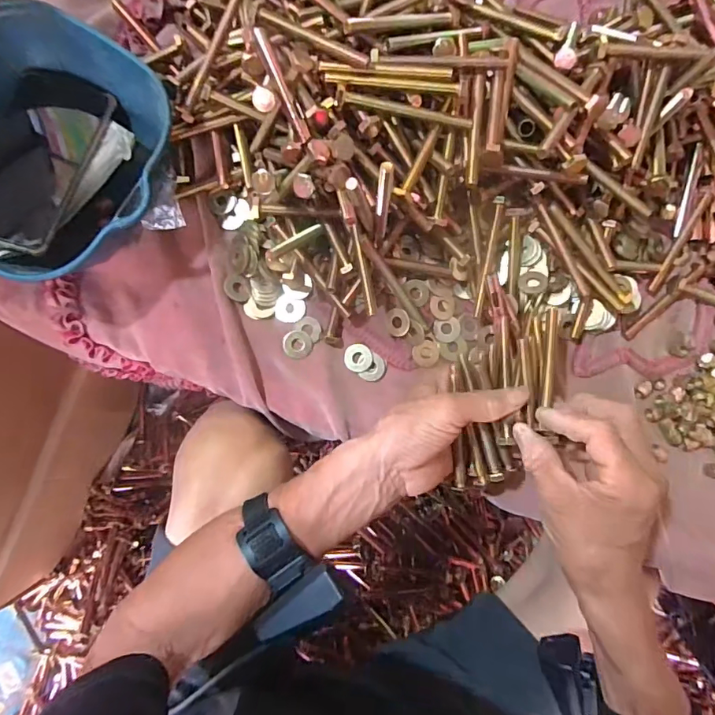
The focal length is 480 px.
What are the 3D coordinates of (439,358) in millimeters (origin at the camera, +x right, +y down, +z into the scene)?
(73, 1, 429)

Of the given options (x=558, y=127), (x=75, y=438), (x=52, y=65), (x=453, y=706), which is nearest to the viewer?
(x=558, y=127)

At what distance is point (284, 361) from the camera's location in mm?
426

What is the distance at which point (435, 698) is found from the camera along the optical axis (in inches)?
19.32

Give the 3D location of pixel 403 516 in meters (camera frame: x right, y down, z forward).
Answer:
(0.067, 0.233, 0.699)

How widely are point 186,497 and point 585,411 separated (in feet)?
1.037

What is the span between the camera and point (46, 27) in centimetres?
36.5

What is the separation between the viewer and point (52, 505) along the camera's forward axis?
0.682m

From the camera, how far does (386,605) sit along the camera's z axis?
2.271ft

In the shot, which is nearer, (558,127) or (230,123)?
(558,127)

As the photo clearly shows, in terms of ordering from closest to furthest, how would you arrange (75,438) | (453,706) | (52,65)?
(52,65)
(453,706)
(75,438)

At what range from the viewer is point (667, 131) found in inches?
16.79

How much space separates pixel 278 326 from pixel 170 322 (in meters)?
0.091

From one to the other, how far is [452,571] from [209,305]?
20.94 inches

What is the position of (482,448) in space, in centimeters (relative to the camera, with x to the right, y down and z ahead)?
(10.1, 7.4, 38.8)

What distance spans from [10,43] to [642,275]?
0.557m

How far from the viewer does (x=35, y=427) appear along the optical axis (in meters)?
0.603

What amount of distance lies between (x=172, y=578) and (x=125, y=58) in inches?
15.00

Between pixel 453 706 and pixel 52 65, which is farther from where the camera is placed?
pixel 453 706

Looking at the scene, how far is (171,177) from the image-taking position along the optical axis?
417mm

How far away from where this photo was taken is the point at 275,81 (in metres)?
0.351

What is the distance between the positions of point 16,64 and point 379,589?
0.709 metres
